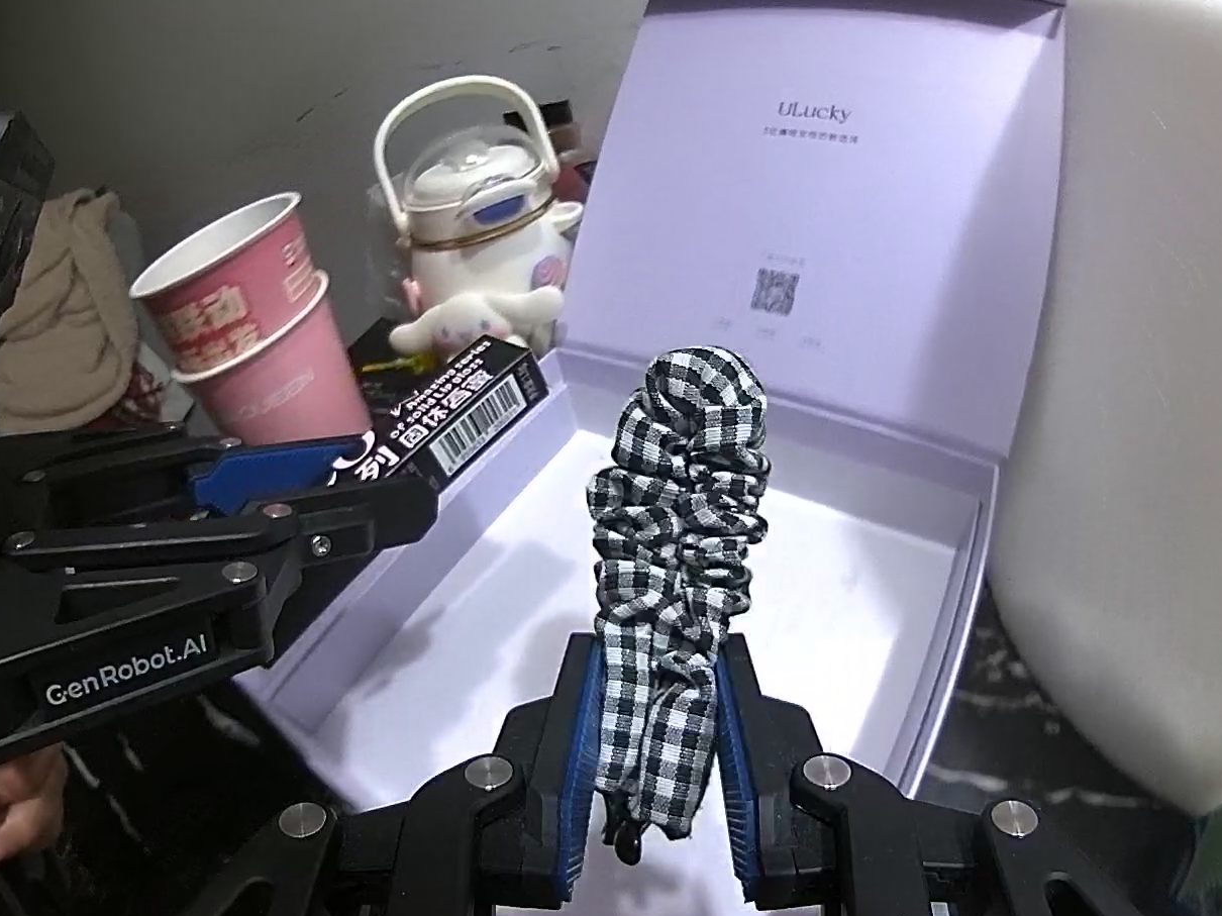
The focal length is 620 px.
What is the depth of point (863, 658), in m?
0.232
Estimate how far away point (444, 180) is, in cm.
27.5
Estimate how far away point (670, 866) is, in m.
0.187
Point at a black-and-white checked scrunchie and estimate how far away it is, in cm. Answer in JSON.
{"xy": [678, 520], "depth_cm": 11.8}
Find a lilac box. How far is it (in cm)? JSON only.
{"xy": [823, 192], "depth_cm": 24.2}
